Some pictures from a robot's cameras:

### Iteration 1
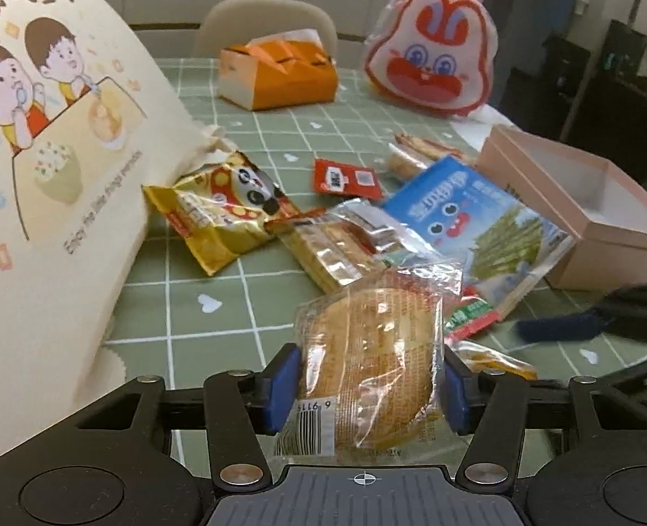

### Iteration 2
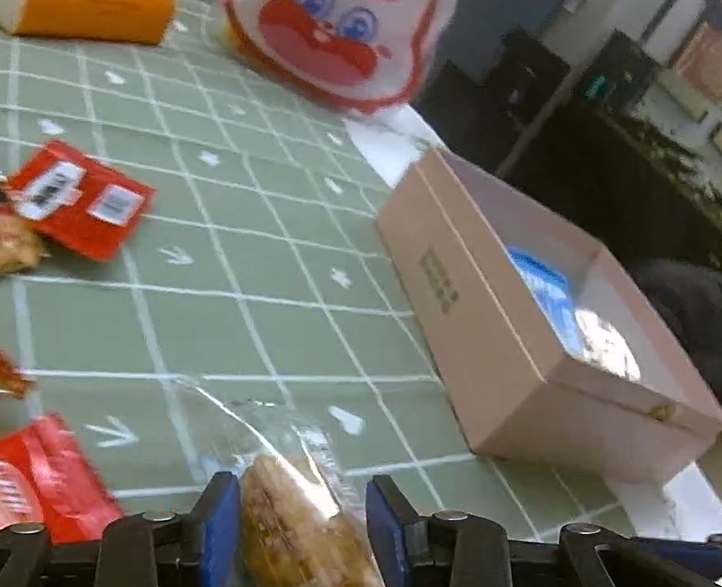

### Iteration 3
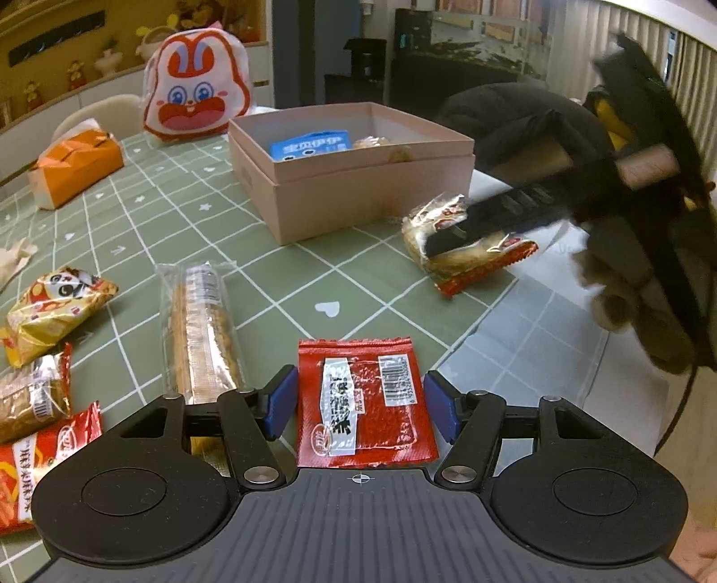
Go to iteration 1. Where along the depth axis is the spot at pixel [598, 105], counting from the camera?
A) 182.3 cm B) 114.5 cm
A
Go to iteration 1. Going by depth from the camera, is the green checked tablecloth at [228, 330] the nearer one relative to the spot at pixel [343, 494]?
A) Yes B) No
B
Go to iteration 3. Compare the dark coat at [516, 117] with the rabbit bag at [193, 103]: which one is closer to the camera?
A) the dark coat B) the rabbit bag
B
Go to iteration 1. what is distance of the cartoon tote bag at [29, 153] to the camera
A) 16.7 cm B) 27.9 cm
A
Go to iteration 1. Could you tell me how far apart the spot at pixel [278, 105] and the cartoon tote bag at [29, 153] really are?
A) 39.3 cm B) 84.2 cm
A
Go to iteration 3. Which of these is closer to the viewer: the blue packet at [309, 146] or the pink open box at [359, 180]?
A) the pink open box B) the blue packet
A
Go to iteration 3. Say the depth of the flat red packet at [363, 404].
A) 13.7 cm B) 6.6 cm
A
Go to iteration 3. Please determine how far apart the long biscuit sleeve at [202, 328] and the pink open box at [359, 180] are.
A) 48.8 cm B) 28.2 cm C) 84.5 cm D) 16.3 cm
D
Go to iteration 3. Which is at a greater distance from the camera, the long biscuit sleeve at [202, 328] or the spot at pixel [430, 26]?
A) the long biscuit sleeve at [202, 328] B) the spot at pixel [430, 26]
B
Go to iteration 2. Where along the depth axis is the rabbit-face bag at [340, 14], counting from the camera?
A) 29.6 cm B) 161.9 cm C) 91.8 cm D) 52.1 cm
D
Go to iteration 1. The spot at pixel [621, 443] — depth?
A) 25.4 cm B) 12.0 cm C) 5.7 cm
C
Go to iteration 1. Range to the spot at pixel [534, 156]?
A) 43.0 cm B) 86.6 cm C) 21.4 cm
A
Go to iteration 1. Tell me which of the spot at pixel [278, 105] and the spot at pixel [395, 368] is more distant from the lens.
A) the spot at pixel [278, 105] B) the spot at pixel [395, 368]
A
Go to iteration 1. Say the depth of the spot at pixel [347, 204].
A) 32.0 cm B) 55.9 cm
A
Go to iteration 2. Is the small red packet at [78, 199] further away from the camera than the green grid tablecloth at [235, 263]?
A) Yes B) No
B
